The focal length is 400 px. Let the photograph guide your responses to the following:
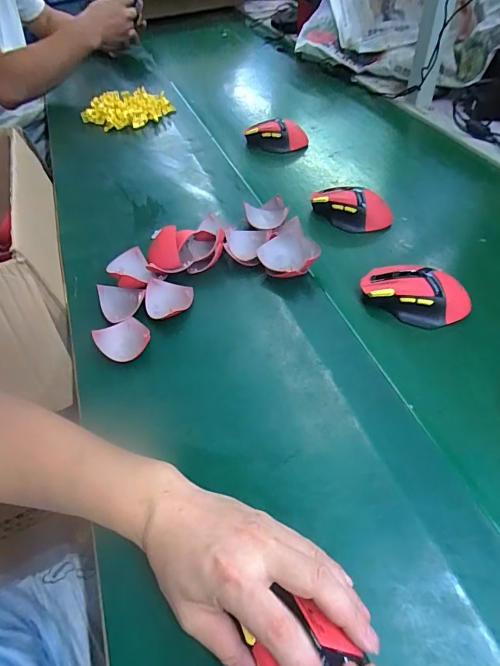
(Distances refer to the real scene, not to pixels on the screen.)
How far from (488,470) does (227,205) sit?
477 millimetres

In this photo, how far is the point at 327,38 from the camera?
3.186 feet

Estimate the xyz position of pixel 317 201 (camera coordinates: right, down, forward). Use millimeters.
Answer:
(97, -189, 573)

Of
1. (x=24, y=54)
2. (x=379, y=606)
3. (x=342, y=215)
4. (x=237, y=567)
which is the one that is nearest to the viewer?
(x=237, y=567)

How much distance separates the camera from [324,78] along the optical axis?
90.7 cm

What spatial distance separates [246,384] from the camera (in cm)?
41.0

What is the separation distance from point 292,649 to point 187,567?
7.8 centimetres

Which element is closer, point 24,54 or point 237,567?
point 237,567

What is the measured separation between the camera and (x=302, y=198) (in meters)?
0.626

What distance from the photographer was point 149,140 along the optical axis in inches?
31.93

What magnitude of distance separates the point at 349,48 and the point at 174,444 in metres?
0.954

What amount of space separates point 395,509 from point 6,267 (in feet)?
1.464

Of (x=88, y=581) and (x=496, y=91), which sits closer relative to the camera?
(x=88, y=581)

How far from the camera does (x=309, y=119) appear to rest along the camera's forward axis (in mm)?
842

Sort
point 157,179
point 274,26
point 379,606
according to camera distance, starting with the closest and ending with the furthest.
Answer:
1. point 379,606
2. point 157,179
3. point 274,26

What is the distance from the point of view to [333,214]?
1.861 feet

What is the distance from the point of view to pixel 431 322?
44.1 centimetres

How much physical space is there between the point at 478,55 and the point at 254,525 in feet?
2.918

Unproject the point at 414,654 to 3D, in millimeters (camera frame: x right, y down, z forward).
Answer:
(110, 215, 260)

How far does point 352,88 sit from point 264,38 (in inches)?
17.94

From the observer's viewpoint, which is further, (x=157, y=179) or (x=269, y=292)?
(x=157, y=179)

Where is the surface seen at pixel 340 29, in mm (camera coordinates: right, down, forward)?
(213, -714, 941)

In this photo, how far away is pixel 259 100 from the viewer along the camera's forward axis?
85.9 centimetres
